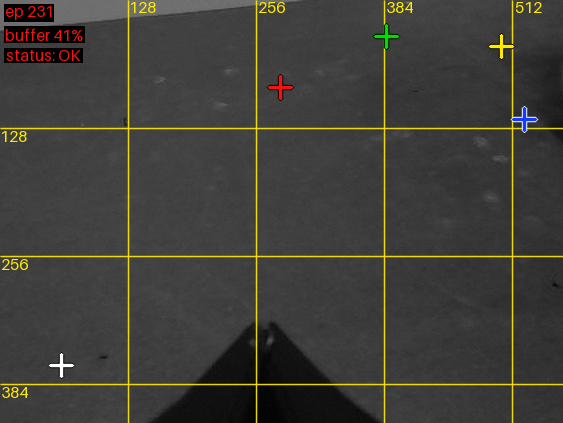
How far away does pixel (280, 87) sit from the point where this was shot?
508 millimetres.

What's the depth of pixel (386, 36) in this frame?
601 millimetres.

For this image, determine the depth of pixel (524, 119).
439 millimetres.

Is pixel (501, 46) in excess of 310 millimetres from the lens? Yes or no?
Yes.

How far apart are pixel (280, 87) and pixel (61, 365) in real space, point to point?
315 millimetres.

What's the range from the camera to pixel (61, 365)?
264 millimetres.

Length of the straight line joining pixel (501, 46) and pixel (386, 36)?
109 millimetres.

